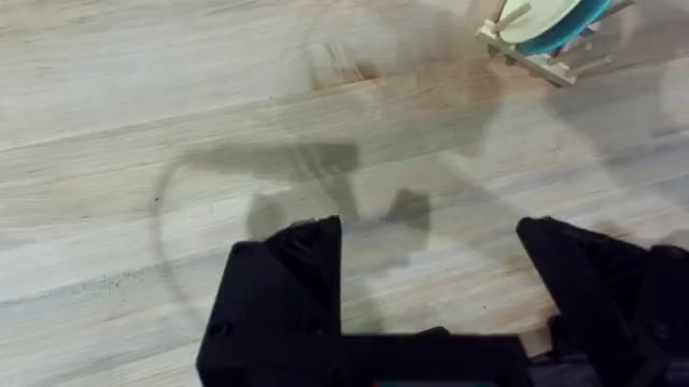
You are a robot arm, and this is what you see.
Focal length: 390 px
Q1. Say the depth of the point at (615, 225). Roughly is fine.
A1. About 48 cm.

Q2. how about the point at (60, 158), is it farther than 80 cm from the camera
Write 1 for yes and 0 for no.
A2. 0

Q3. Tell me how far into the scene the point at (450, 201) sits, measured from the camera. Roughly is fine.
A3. About 45 cm.

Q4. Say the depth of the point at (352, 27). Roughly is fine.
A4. About 42 cm.

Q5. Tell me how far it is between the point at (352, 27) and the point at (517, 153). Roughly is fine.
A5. About 24 cm.

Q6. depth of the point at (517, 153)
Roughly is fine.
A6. About 46 cm.

